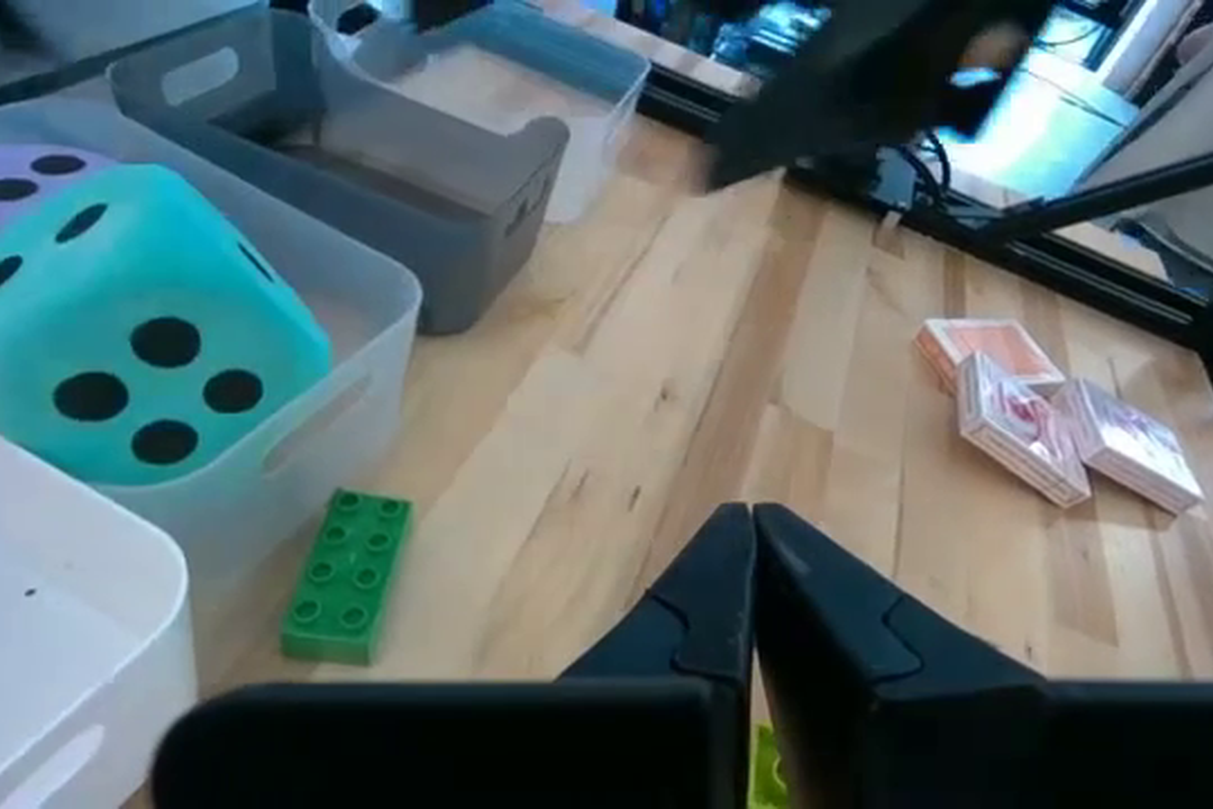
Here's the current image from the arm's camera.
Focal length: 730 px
(1) The green brick @ 344,583 is the goal: which vertical direction on screen gets the teal die @ 144,338 there?
Solution: down
(2) Direction check: does moving the purple die @ 16,171 to the green brick @ 344,583 mean going left or right in the image?
Solution: right
(3) To get to the green brick @ 344,583, what vertical direction in the photo does the purple die @ 16,171 need to move in?
Solution: down
(4) Which way across the photo must the teal die @ 144,338 be dragged so that it reaches the green brick @ 344,583? Answer right or left.
Solution: right
(5) Is the green brick @ 344,583 too wide to be grasped by fingers that can open only to 1.9 cm? Return a boolean.
Solution: True
